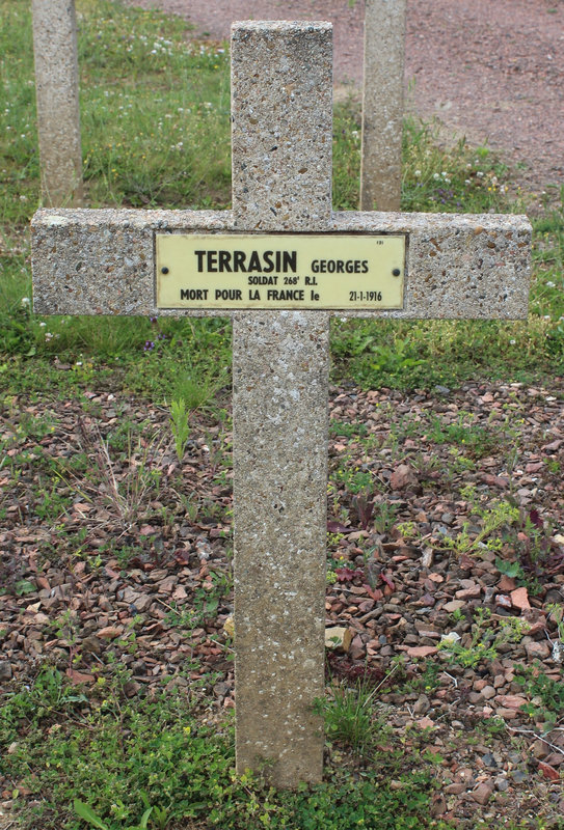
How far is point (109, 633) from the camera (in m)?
3.330
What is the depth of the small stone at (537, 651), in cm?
320.5
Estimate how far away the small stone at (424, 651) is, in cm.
325.2
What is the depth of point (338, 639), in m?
3.262
